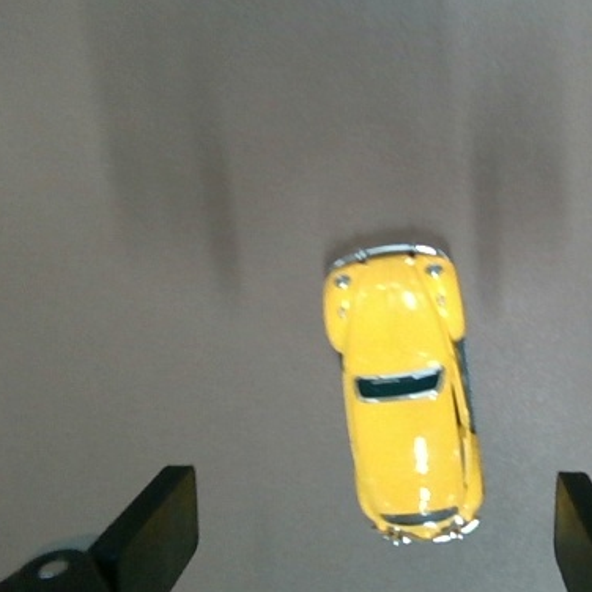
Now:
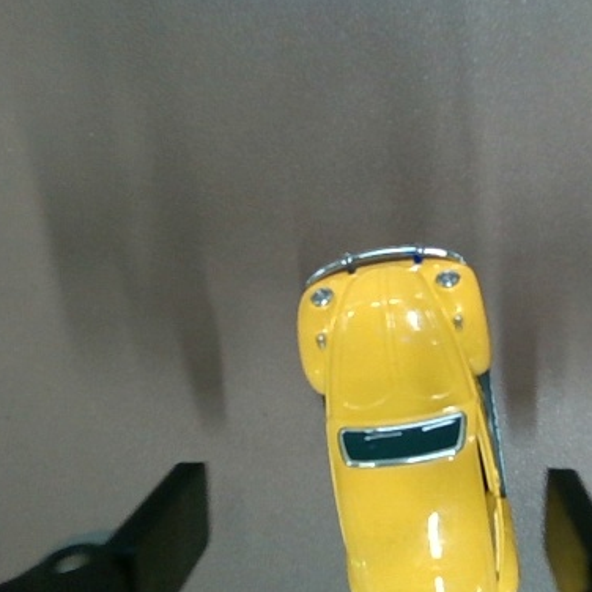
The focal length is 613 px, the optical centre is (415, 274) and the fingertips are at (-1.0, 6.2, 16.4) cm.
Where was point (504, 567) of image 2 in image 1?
[471, 483]
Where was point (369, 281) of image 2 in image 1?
[377, 270]
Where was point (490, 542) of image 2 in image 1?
[461, 461]
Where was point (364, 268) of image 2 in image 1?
[373, 261]
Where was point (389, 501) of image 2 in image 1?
[388, 427]
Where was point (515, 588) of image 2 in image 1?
[480, 500]
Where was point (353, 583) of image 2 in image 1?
[361, 489]
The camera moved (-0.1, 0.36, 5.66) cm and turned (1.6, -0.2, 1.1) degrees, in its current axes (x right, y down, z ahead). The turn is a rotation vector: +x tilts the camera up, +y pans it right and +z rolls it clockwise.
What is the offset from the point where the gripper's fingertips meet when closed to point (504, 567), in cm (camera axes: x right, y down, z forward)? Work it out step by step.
Match in image 1: (471, 483)
Lens distortion: small
With the camera's turn undone = (471, 483) rotated by (-1.6, 0.2, -1.1) degrees = (478, 501)
Parallax in y = 501 − 567 = -66 px
Pixels from centre = 501 − 274 = 227 px
Depth = (focal length × move down − pixels from centre × move ahead) / parallax = (613 × 0.36 − 227 × 5.66) / (-66) = (220.68 − 1284.82) / (-66) = -1064.14 / (-66) = 16.1 cm
Right of the camera = (x − centre x) × depth / focal length = (504 − 415) × 16.1 / 613 = 2.3 cm
Down from the camera = (y − centre y) × depth / focal length = (567 − 274) × 16.1 / 613 = 7.7 cm
From the fingertips = (right, down, depth) − fingertips = (2.3, 7.7, 16.1) − (-1.0, 6.2, 16.4) = (3.3, 1.5, -0.3) cm
Is that point where the fingertips would close? maybe
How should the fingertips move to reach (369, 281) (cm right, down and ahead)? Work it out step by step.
Match in image 1: (377, 270)
Lens distortion: small
With the camera's turn undone = (377, 270) rotated by (-1.6, 0.2, -1.1) degrees = (379, 288)
Parallax in x = 379 − 369 = 10 px
Pixels from centre = 379 − 415 = -36 px
Depth = (focal length × move right − pixels from centre × move ahead) / parallax = (613 × (-0.1) − (-36) × 5.66) / 10 = (-61.3 − (-203.76)) / 10 = 142.46 / 10 = 14.2 cm
Right of the camera = (x − centre x) × depth / focal length = (369 − 415) × 14.2 / 613 = -1.1 cm
Down from the camera = (y − centre y) × depth / focal length = (281 − 274) × 14.2 / 613 = 0.2 cm
From the fingertips = (right, down, depth) − fingertips = (-1.1, 0.2, 14.2) − (-1.0, 6.2, 16.4) = (-0.1, -6.0, -2.2) cm
Is that point where the fingertips would close? no
